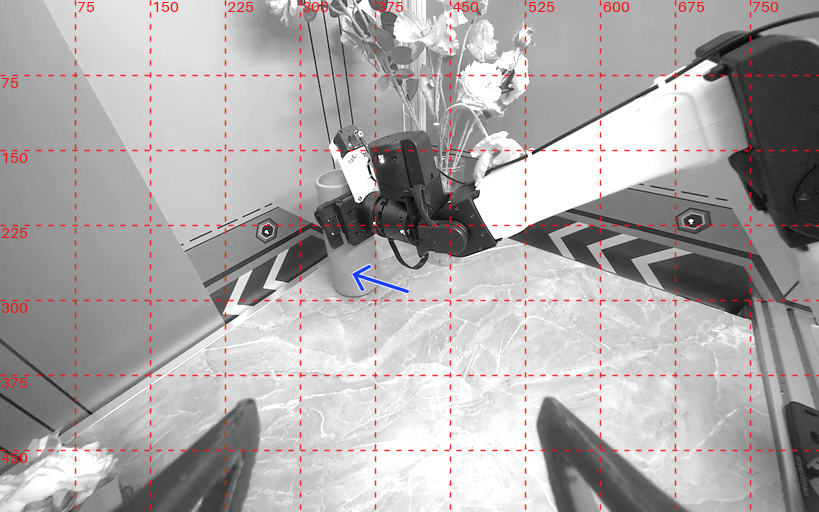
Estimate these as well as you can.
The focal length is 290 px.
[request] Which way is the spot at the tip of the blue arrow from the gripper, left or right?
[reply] left
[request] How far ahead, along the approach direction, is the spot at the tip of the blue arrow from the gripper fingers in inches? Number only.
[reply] 15.0
